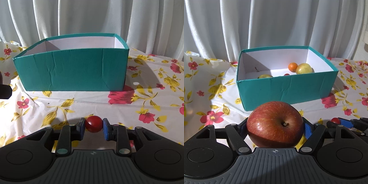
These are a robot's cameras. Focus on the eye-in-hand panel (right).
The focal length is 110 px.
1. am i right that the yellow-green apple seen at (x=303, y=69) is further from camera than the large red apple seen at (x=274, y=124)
Yes.
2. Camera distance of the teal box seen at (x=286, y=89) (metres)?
Approx. 0.267 metres.
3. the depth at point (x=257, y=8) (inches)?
Approx. 13.1 inches.
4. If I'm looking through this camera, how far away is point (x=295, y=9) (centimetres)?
Approx. 39.0 centimetres.
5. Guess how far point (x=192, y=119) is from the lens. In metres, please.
Approx. 0.258 metres.
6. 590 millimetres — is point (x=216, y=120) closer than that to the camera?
Yes.
